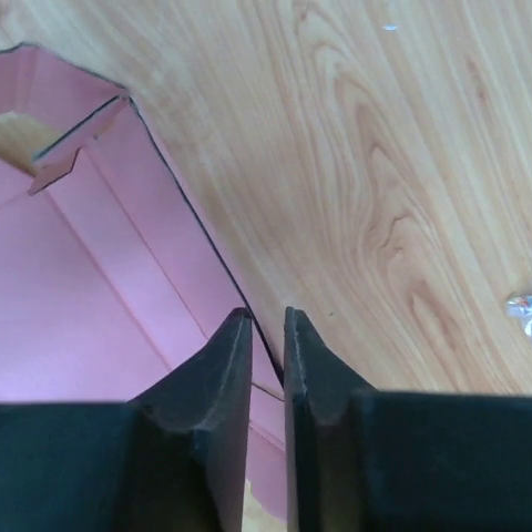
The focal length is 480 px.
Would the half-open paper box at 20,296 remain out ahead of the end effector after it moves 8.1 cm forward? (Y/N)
N
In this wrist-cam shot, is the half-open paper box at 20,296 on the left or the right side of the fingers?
left
